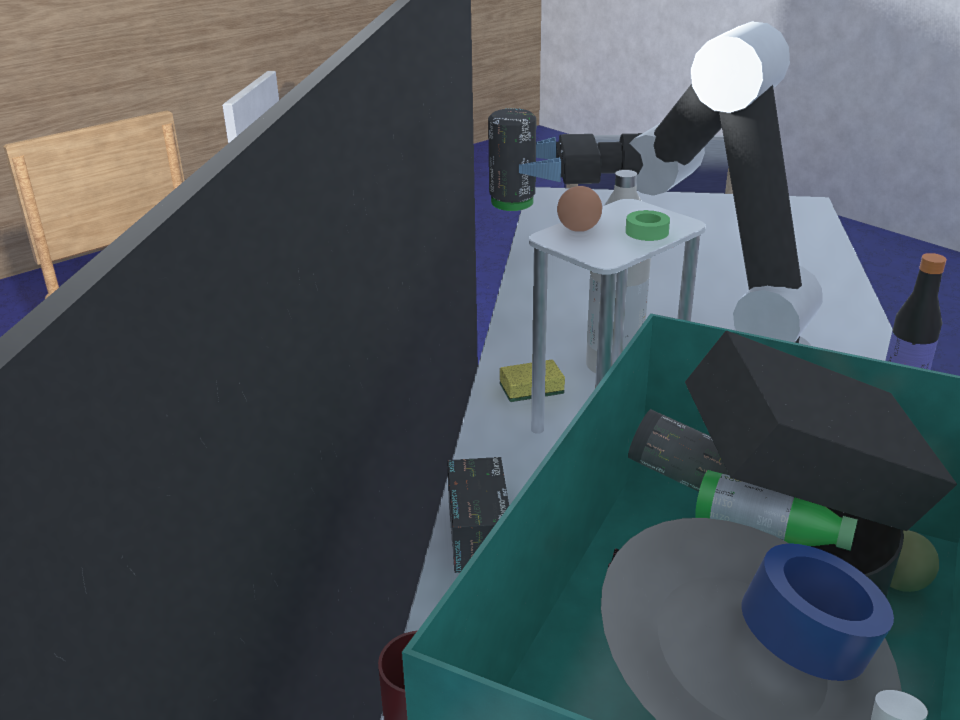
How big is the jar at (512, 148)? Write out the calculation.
Physical size: about 16.4 cm
Endpoints: (512, 108), (512, 210)
Size in the image = 210 - 108 = 102 px
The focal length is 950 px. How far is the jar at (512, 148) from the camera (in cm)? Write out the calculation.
Depth = focal length * physical size / size in the image = 950 * 16.4 / 102 = 152.7 cm
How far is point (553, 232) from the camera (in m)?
1.202
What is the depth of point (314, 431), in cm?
107.7
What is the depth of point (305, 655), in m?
1.093
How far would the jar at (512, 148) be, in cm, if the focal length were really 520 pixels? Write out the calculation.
Depth = focal length * physical size / size in the image = 520 * 16.4 / 102 = 83.6 cm
